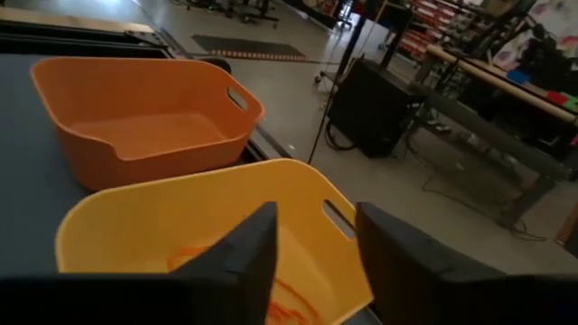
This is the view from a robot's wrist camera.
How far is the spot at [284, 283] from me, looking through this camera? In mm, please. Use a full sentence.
The spot at [284, 283] lies at roughly 264 mm from the camera.
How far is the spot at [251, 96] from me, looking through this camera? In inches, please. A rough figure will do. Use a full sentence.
The camera is separated from the spot at [251, 96] by 14 in.
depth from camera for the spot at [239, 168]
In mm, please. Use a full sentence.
From the viewpoint of this photo, the spot at [239, 168] is 249 mm away.
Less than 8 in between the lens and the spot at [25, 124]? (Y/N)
N
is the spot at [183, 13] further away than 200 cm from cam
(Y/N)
Y
